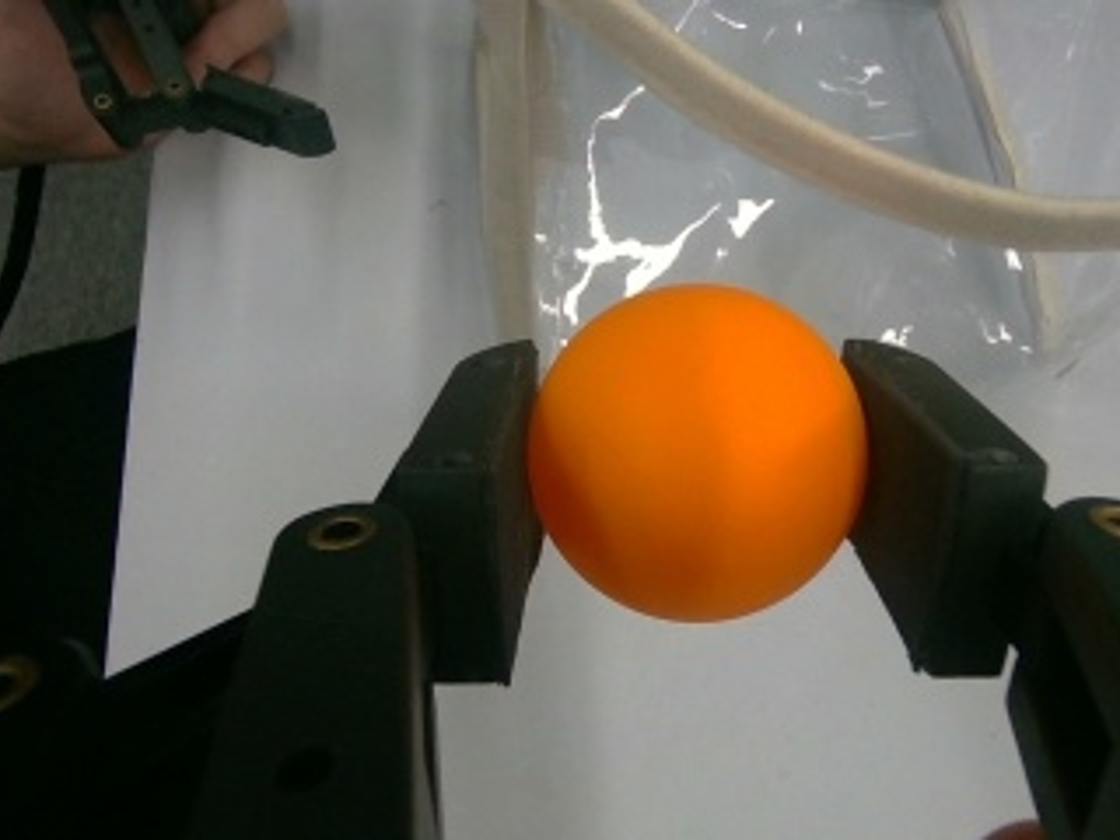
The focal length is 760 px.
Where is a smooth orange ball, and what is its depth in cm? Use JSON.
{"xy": [694, 428], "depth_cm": 8.7}
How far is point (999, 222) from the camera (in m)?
0.105
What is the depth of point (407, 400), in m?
0.317
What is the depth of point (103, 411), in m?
0.429
